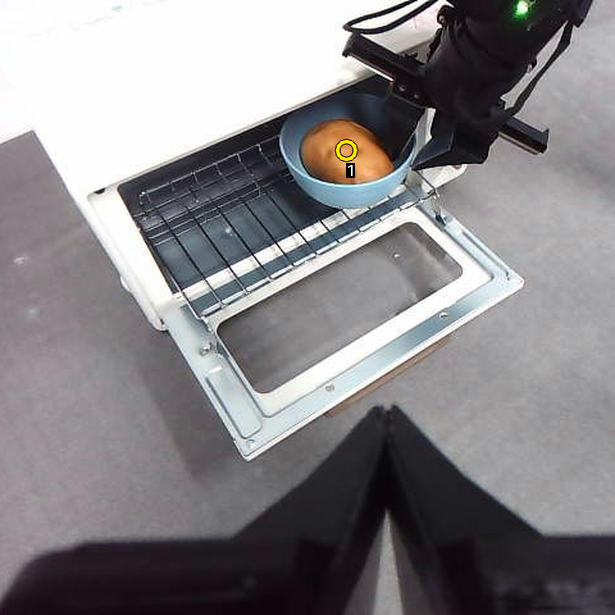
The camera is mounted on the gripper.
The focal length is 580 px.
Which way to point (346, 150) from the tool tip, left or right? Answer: For alignment with point (346, 150), the direction of travel is left.
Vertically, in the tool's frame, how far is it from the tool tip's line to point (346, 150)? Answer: In the wrist view, the vertical jog that puts the tool tip in line with point (346, 150) is 22 mm up.
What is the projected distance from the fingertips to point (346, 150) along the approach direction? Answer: Along where the gripper points, the separation between its tips and point (346, 150) is 425 mm.
